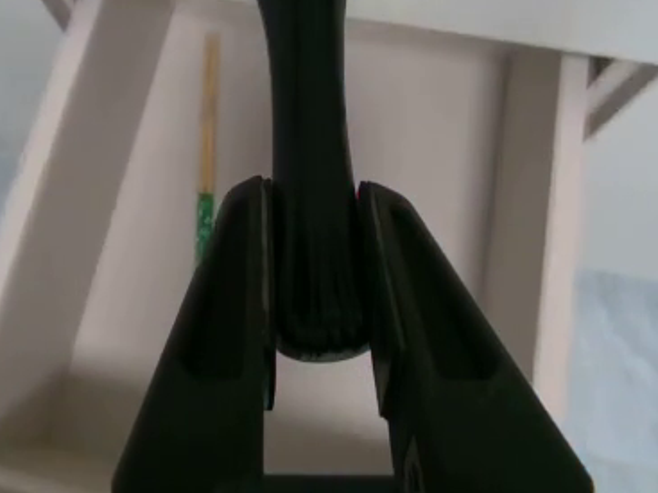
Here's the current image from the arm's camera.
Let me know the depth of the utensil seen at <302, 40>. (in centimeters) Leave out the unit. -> 14.1
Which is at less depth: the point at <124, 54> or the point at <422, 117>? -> point at <124, 54>
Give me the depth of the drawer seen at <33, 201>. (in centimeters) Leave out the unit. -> 37.4
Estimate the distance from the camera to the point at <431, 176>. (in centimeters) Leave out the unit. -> 53.4
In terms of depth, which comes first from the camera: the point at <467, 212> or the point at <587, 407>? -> point at <467, 212>
